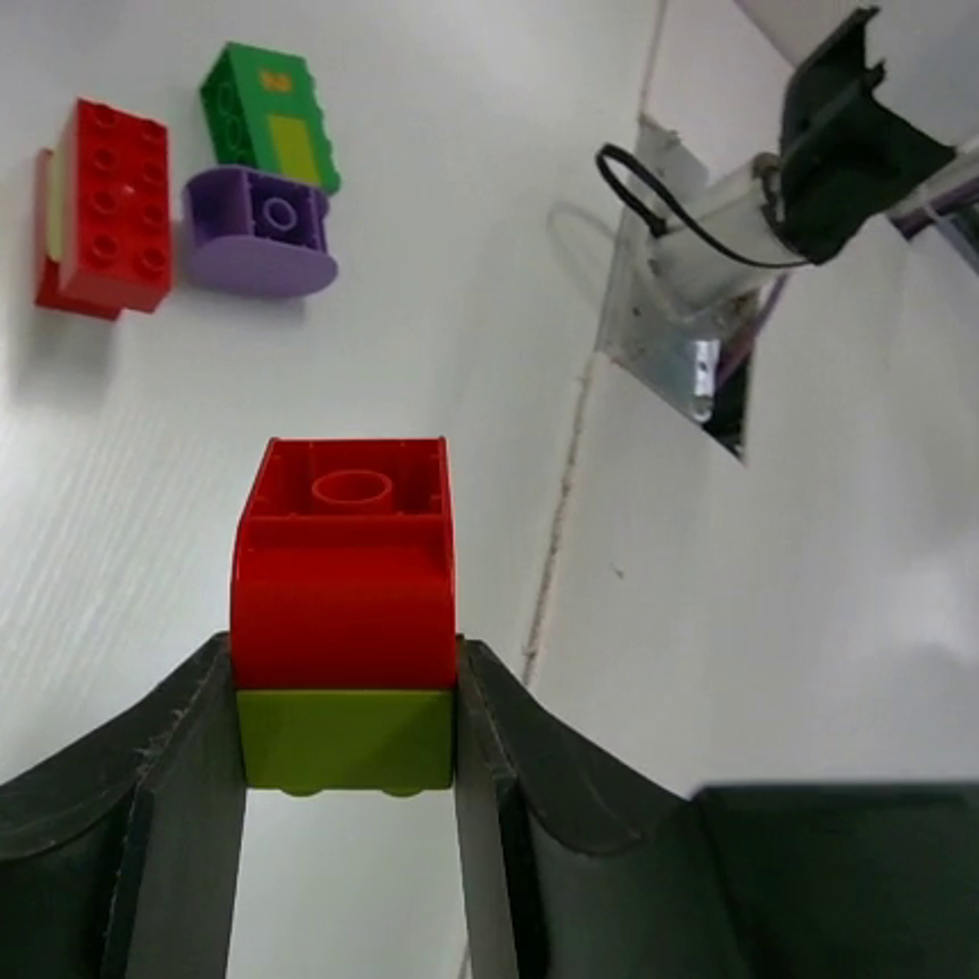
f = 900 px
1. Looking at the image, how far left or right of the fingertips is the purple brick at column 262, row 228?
Left: 4.1 cm.
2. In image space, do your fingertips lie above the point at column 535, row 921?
Yep.
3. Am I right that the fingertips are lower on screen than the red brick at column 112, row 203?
Yep.
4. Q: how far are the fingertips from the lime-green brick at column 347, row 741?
Around 2.0 cm.
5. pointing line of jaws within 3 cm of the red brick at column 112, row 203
Nope.
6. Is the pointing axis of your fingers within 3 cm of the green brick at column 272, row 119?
Nope.
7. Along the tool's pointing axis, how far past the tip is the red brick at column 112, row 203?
Around 18.7 cm.
